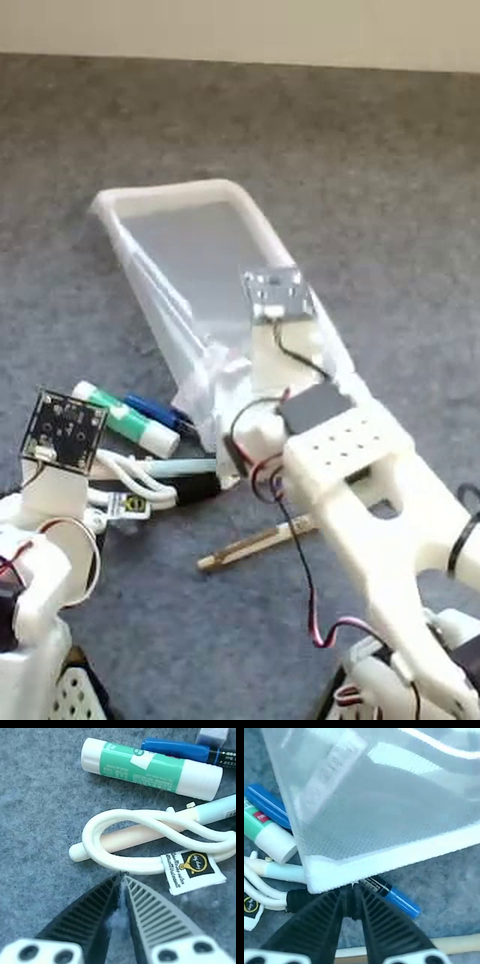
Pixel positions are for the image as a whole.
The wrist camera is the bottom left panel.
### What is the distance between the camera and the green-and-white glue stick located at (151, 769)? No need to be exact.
125 millimetres

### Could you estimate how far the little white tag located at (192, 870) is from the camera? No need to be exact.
118 millimetres

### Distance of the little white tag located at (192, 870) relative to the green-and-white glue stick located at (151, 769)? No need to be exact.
61 millimetres

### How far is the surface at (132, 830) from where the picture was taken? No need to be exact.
130 millimetres

